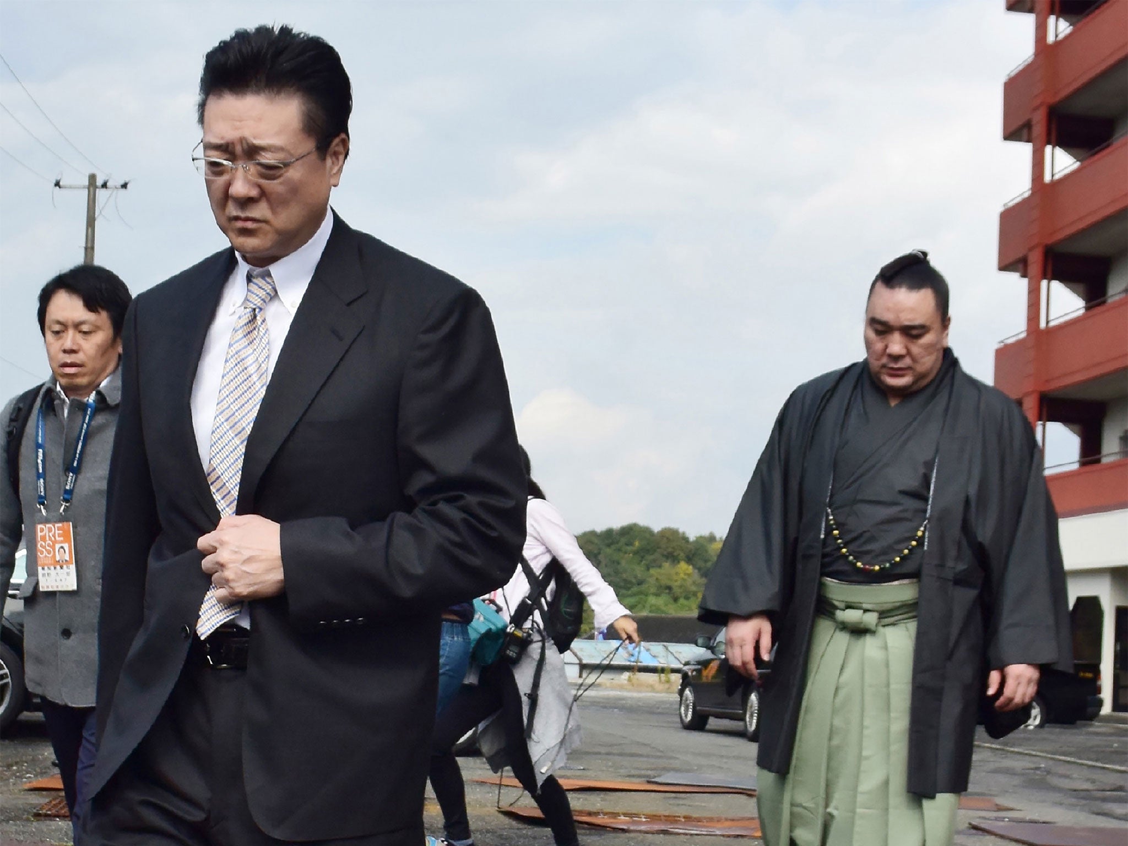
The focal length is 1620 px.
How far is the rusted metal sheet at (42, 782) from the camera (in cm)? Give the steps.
Edges: (22, 785), (62, 782)
Actual size: about 21.0 cm
Size in pixels = sqrt((62 - 22)^2 + (785 - 782)^2) = 40 px
Distance from the camera = focal length * actual size / size in pixels = 1620 * 21.0 / 40 = 850.5 cm
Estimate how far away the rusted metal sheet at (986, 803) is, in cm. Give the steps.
Edges: (959, 805), (1013, 808)
Actual size: about 35.4 cm
Size in pixels = sqrt((1013 - 959)^2 + (808 - 805)^2) = 54 px
Distance from the camera = focal length * actual size / size in pixels = 1620 * 35.4 / 54 = 1062.0 cm
